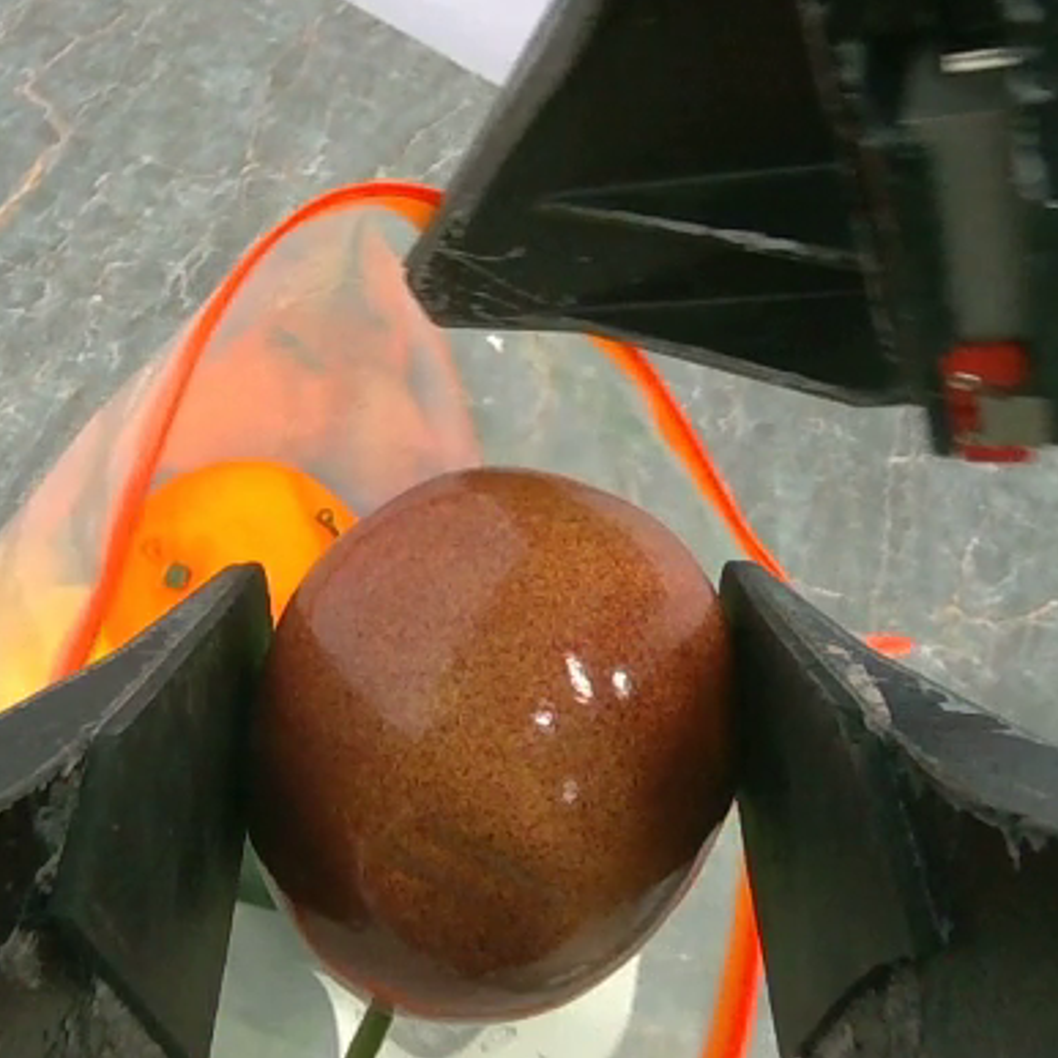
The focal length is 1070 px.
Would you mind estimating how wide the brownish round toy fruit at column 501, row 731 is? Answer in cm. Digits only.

5.5

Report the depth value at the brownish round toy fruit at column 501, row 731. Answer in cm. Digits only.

10.9

